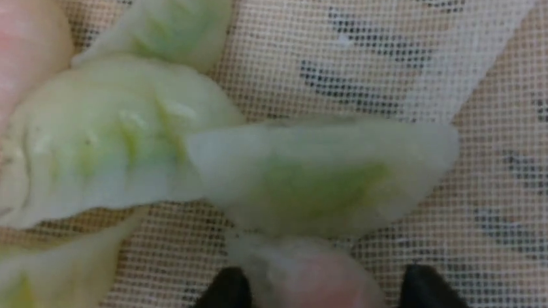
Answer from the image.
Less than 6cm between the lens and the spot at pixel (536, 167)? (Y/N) N
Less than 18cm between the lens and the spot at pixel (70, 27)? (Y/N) Y
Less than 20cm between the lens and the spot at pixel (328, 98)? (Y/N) Y
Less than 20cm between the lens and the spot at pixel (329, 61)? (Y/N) Y
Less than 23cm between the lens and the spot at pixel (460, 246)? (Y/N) Y
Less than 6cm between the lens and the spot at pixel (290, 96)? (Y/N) N
